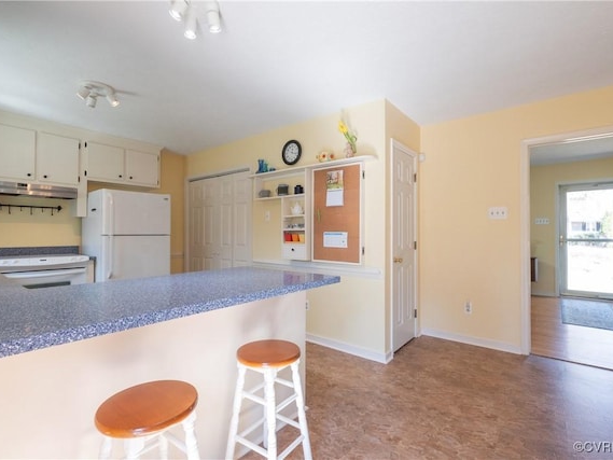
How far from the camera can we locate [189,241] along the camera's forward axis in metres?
4.64

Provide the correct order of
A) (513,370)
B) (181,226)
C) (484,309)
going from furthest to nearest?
(181,226)
(484,309)
(513,370)

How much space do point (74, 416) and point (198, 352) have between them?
47 cm

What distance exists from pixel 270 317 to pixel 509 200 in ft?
8.84

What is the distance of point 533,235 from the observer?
5.60 metres

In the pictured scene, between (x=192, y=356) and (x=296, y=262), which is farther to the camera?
(x=296, y=262)

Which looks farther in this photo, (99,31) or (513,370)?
(513,370)

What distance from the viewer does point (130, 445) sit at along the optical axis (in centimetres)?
91

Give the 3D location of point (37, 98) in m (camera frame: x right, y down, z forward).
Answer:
(-2.44, -1.19, 2.63)

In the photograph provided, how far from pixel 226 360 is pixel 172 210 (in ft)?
12.1

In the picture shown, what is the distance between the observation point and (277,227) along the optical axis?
11.8 ft

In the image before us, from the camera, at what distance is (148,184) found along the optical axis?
155 inches

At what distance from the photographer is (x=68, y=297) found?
104 cm

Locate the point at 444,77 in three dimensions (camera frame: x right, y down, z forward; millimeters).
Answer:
(1072, -1193, 2376)

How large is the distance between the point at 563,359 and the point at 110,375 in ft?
11.6

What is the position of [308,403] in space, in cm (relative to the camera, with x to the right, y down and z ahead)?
(1, 119, 206)

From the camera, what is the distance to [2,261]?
2688 millimetres

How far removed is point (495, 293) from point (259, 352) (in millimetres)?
2749

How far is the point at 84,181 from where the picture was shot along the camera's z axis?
3391mm

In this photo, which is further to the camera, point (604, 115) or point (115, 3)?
point (604, 115)

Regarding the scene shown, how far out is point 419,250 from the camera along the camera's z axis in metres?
3.50

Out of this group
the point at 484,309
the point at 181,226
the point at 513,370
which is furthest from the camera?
the point at 181,226

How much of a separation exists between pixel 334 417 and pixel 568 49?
285 cm
